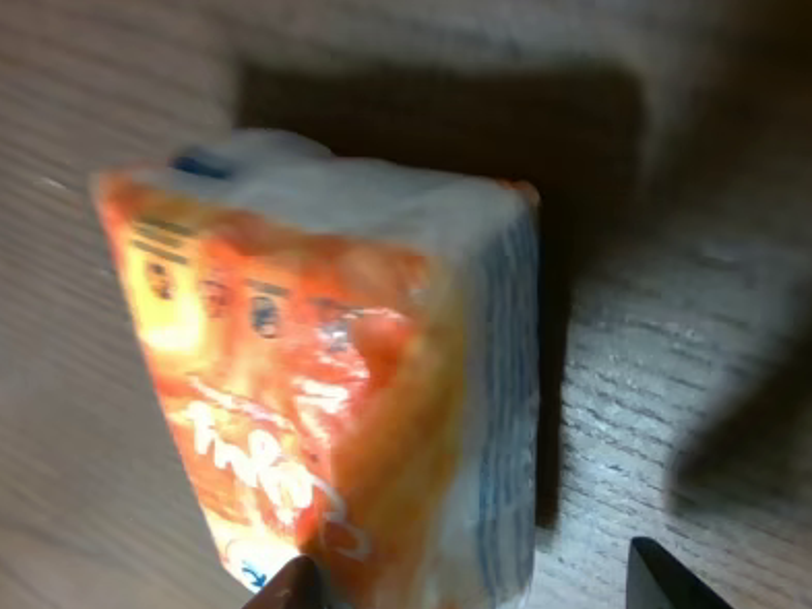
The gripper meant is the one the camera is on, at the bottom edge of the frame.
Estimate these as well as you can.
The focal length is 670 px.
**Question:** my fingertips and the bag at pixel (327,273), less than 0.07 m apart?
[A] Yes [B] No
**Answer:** A

